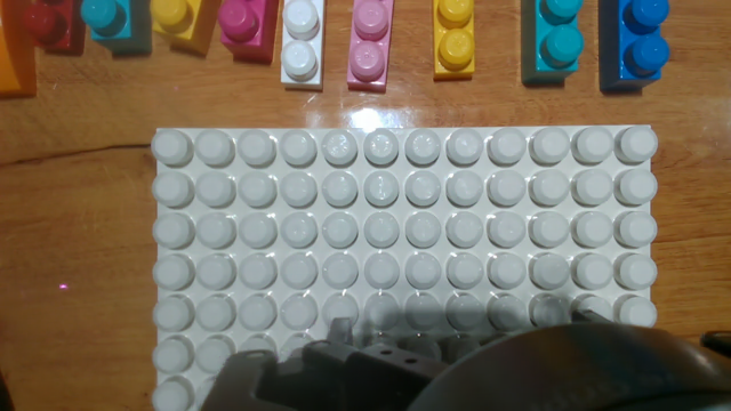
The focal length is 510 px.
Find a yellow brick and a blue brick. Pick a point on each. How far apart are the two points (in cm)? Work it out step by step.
Yellow brick: at (184, 17), depth ≈ 37.7 cm
Blue brick: at (633, 45), depth ≈ 37.6 cm
Gap in the image plane ≈ 32.6 cm
Depth gap = 37.7 - 37.6 = 0.1 cm
Straight-line distance = sqrt(gap in the image plane^2 + depth gap^2) = sqrt(32.6^2 + 0.1^2) = 32.6 cm
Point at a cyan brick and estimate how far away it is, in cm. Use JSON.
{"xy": [118, 18], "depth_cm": 37.7}
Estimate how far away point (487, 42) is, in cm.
42.3
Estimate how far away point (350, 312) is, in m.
0.390
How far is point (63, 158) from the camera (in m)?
0.424
